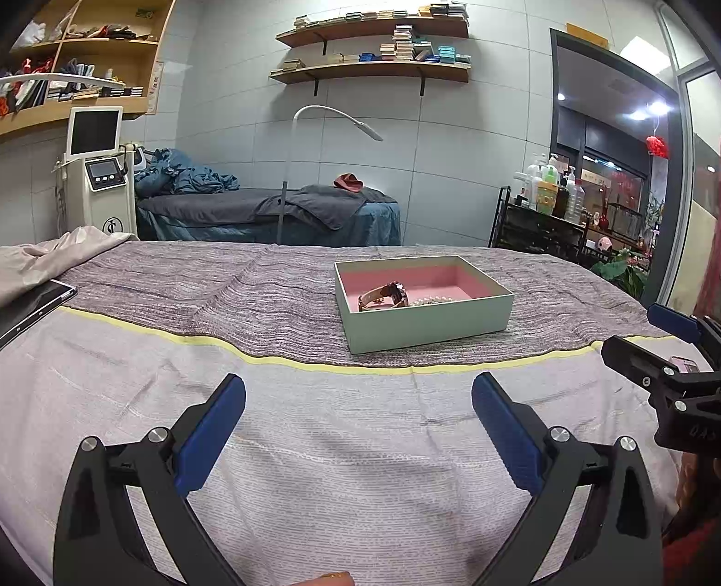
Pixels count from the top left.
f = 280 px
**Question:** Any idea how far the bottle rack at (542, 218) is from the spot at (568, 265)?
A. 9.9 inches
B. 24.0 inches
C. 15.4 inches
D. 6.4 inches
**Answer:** C

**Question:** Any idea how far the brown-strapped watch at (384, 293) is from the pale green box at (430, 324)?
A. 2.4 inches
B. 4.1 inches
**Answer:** B

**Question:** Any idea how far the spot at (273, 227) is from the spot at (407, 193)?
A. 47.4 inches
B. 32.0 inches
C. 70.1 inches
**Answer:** B

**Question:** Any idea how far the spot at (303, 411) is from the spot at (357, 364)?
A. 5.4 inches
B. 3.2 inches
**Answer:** B

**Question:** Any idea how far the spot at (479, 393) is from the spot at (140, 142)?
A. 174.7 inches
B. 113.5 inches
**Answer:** B

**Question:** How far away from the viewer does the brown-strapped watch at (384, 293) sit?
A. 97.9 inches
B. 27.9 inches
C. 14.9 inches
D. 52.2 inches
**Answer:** C

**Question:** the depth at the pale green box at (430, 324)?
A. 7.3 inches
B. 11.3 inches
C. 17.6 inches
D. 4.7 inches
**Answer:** B

